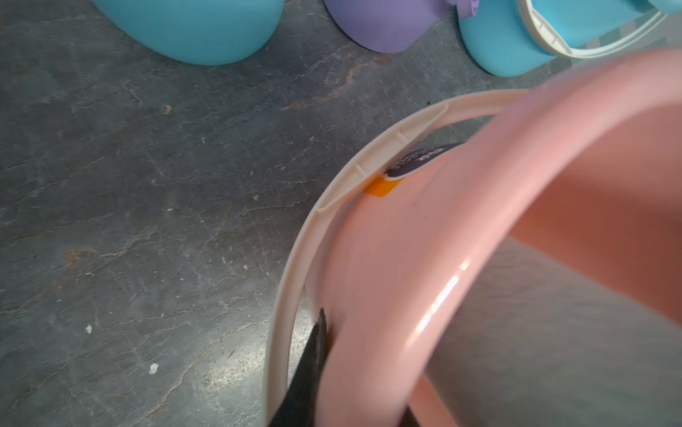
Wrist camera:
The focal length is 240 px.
How far away does the spot at (314, 79) sit from the point where this was shot?
Answer:
11.3 in
How far from the camera would you say the spot at (206, 305) is?
Answer:
9.0 in
I'd like the distance from the camera to the spot at (179, 354).
Answer:
8.6 in
Please tell me the depth of the spot at (458, 79) as seen from the camera.
Answer:
14.6 in
Camera-to-spot at (296, 176) range?
Answer:
10.6 in
Between the spot at (80, 377) and the spot at (296, 176), how far is it?
Answer:
9.6 in
What's the camera's distance to the spot at (203, 358)?
Answer:
8.9 in
